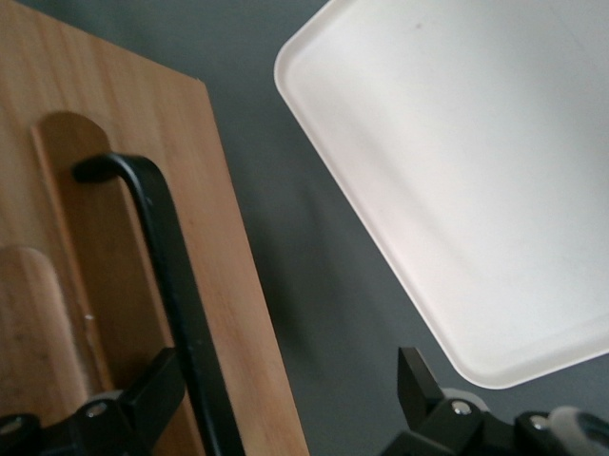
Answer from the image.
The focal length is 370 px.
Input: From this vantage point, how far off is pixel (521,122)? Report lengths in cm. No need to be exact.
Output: Around 30 cm.
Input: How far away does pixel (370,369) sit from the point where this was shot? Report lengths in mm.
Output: Around 381 mm.
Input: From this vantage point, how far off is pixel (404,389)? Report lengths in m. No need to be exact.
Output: Around 0.13 m.
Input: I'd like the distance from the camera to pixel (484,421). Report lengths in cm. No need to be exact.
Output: Around 9 cm.
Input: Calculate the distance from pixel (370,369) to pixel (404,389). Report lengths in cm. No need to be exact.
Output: Around 27 cm.
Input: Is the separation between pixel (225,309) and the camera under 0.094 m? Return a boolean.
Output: False
